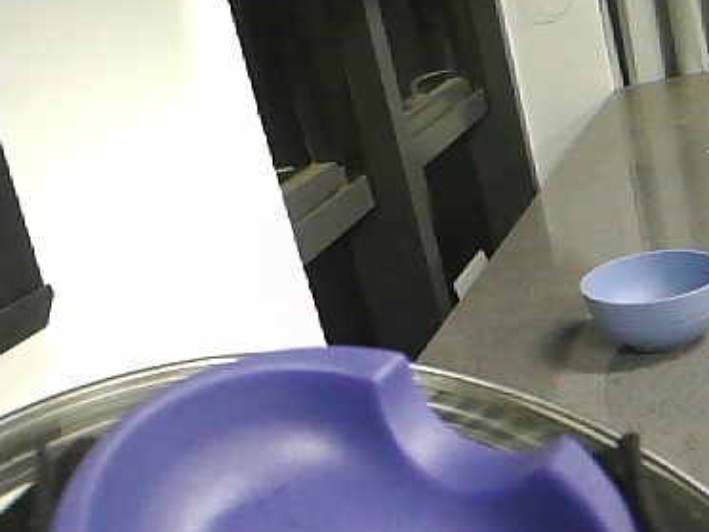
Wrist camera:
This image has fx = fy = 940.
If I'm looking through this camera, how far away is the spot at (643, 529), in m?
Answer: 0.088 meters, roughly.
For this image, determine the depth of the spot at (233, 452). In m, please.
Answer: Close to 0.097 meters.
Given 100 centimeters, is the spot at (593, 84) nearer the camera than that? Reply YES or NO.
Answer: NO.
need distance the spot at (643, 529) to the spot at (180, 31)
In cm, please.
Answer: Estimated: 71.7 centimeters.
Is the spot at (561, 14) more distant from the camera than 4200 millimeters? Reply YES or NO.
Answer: NO.
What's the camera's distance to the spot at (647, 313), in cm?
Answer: About 93.2 centimeters.
